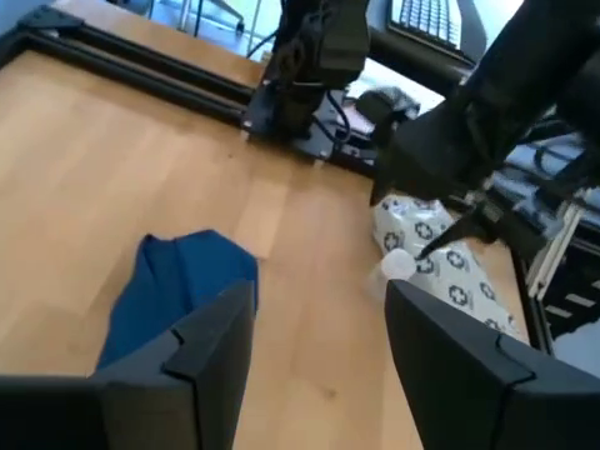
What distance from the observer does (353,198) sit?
0.554 m

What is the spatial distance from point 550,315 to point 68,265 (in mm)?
751

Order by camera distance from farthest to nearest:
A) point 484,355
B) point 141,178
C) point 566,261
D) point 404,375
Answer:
point 566,261 > point 141,178 > point 404,375 > point 484,355

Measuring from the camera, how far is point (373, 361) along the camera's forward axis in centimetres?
41.1

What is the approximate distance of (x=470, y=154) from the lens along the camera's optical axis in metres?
0.295

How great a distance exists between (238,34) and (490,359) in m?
2.619

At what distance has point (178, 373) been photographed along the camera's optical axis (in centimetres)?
5.9

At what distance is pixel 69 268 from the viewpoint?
356 mm

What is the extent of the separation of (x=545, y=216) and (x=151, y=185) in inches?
14.76

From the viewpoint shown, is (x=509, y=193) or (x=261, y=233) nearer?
(x=509, y=193)

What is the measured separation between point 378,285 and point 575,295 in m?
0.438

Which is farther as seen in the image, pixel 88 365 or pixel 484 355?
pixel 88 365

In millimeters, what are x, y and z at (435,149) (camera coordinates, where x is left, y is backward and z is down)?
(-94, -291, -53)

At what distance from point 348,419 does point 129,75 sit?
49.3 cm

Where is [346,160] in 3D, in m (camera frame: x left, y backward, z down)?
(-0.064, -0.578, -0.091)

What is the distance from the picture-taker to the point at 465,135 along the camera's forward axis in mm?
296

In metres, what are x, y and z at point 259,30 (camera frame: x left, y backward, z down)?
(0.253, -2.452, -1.183)

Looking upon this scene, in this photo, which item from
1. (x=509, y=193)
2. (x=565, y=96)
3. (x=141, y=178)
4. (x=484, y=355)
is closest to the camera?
(x=484, y=355)

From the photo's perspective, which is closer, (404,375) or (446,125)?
(404,375)

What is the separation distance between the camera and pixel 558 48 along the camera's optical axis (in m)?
0.255

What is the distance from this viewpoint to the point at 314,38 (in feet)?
1.468

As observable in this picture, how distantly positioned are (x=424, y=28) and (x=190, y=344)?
85.2cm

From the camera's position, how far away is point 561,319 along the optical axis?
0.725m
